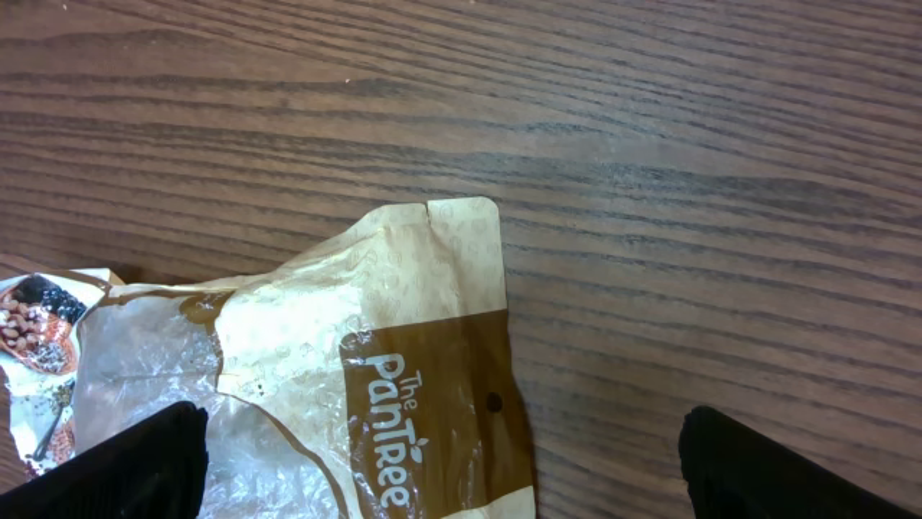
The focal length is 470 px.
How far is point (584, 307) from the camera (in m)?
0.177
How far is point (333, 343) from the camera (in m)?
0.159
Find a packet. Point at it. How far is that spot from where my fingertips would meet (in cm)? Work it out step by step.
Where the fingertips would meet: at (455, 429), depth ≈ 9.5 cm
Packet: at (347, 346), depth ≈ 15.9 cm
Forward = object depth - fingertip depth = 15.9 - 9.5 = 6.4 cm
Right of the fingertips ≈ -3.7 cm
Down from the fingertips ≈ -0.5 cm
Distance = √(forward² + right² + down²) = √(6.4² + (-3.7)² + (-0.5)²) = 7.4 cm
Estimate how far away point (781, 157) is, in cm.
16.1
